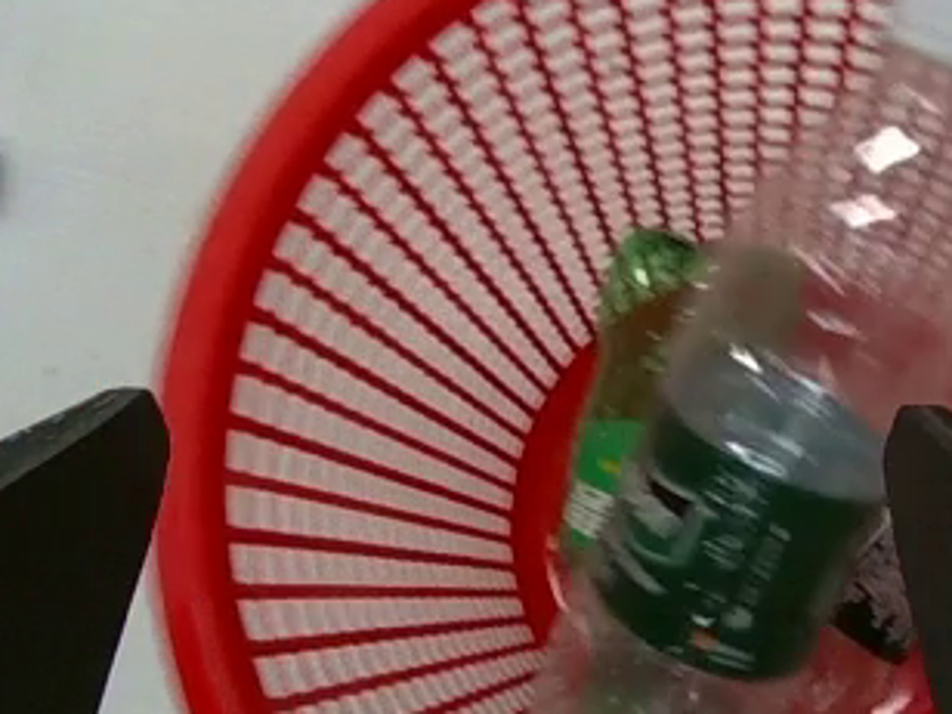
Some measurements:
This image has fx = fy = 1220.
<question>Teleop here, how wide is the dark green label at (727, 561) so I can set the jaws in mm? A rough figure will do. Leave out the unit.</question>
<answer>57</answer>
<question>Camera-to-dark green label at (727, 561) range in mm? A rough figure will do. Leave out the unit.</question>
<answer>287</answer>
